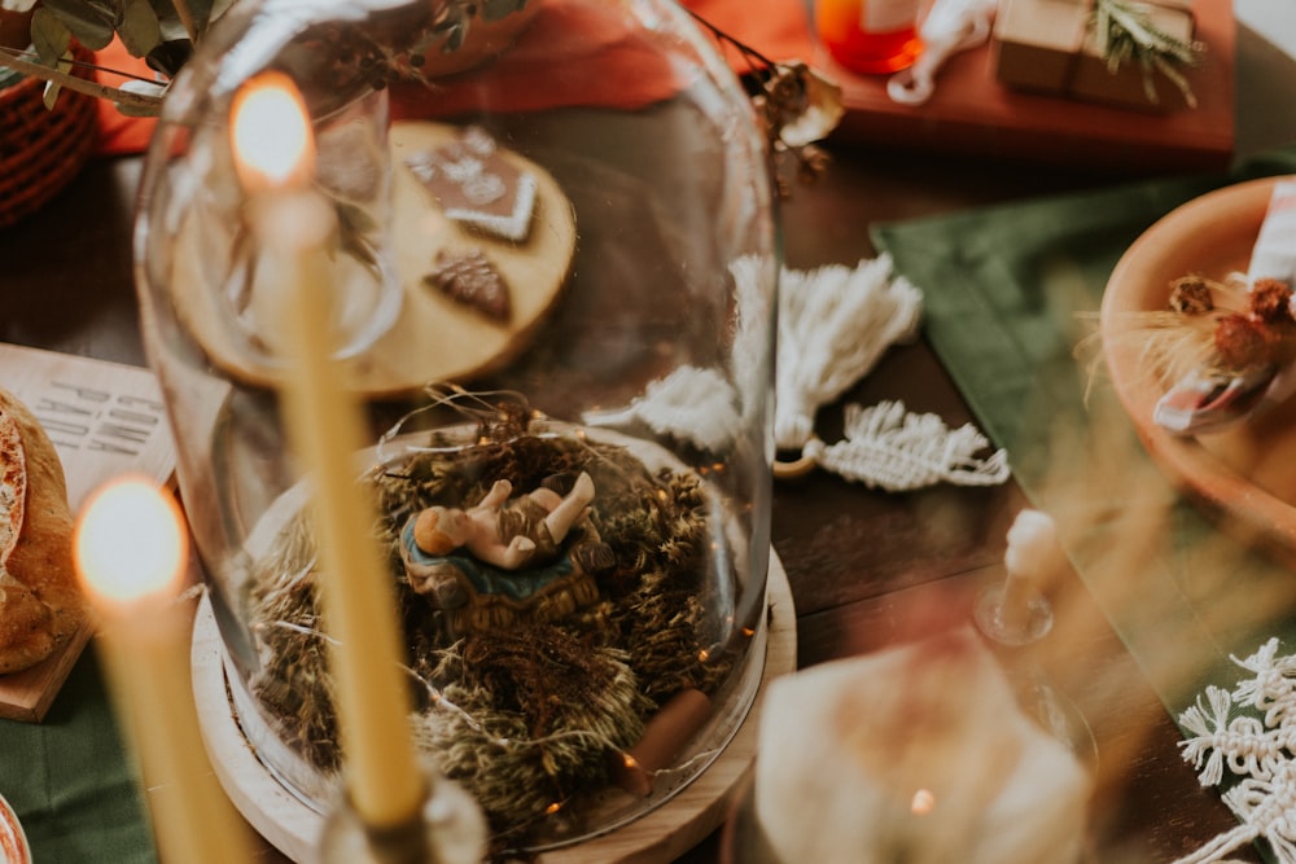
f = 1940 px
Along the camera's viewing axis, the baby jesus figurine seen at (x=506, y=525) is 87cm out.
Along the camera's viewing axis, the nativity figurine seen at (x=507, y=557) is 86cm out.
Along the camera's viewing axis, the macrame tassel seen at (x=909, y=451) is 100cm out.
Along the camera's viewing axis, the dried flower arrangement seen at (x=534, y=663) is 85cm out.
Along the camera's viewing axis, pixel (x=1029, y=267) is 110cm out.
